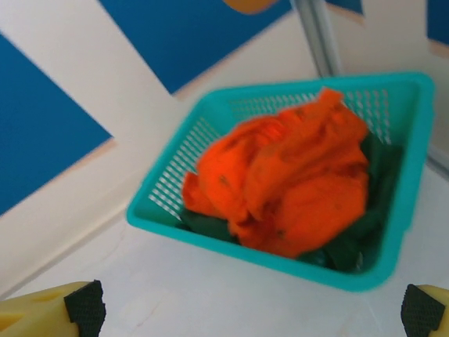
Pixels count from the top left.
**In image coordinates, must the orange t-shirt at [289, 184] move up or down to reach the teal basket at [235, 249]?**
Down

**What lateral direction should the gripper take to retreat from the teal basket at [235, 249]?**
Right

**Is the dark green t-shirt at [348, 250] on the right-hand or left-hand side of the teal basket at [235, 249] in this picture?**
Right

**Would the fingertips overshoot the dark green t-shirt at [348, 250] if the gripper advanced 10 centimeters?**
No

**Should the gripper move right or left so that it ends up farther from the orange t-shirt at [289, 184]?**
Left

